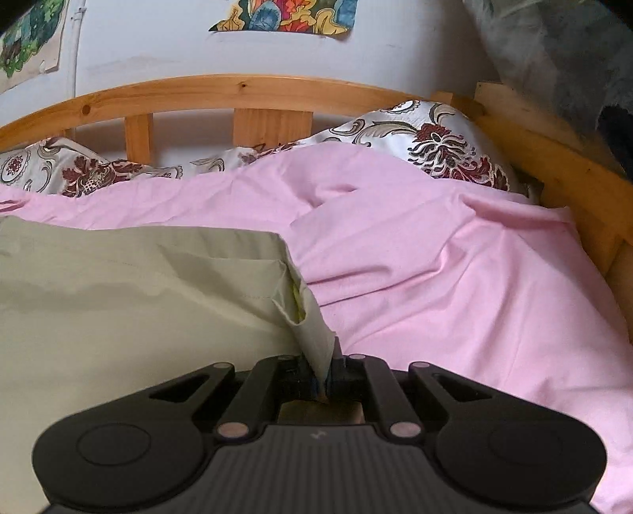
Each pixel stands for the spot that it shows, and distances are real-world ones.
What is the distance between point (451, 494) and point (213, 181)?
365 mm

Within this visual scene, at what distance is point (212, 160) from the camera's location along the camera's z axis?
0.374 m

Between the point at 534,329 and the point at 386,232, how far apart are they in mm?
130

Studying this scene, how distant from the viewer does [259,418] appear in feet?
0.200

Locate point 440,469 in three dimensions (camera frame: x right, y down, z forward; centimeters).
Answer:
(2.3, 3.6, 4.4)

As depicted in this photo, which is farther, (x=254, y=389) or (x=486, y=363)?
(x=486, y=363)

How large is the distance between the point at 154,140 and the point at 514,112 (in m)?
0.559

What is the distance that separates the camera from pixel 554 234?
0.205 m

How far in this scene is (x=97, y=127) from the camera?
346 mm

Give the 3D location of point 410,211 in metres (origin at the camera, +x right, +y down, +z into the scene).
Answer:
(0.067, -0.049, 0.210)

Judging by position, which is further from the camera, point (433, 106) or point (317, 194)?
point (433, 106)

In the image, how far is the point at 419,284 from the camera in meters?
0.193

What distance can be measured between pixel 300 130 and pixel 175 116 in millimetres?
206

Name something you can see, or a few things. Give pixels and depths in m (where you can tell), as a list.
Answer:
- floral patterned quilt (442, 138): 0.268 m
- olive-green garment (131, 300)
- wooden bed rail (237, 94): 0.355 m

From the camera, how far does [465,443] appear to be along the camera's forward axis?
0.049m

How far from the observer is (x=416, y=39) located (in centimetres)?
37.2

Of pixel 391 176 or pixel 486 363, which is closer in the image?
pixel 486 363

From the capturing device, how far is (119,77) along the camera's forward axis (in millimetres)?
341
